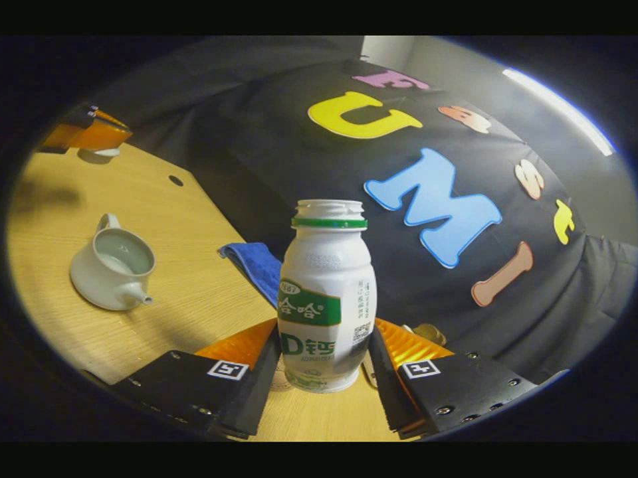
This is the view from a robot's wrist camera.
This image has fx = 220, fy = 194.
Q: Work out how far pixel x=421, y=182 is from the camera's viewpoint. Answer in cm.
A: 48.8 cm
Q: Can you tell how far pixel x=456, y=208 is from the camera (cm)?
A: 47.5 cm
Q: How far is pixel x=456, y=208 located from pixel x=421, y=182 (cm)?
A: 12.7 cm
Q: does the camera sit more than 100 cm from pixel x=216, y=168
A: No
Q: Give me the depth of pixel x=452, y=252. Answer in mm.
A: 478 mm
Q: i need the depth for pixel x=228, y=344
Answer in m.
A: 0.094 m
